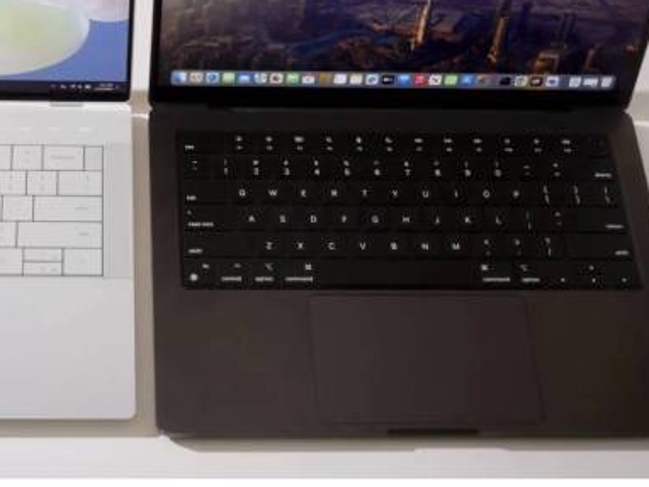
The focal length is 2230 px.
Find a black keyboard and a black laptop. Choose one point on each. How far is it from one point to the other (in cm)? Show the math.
Black keyboard: at (401, 211), depth ≈ 133.7 cm
Black laptop: at (410, 124), depth ≈ 138.2 cm
Difference in the image plane ≈ 5.3 cm
Depth difference = 138.2 - 133.7 = 4.5 cm
Straight-line distance = √(difference in the image plane² + depth difference²) = √(5.3² + 4.5²) = 7.0 cm
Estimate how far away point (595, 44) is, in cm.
136.2
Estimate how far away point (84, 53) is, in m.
1.35
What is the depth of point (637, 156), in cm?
137.5
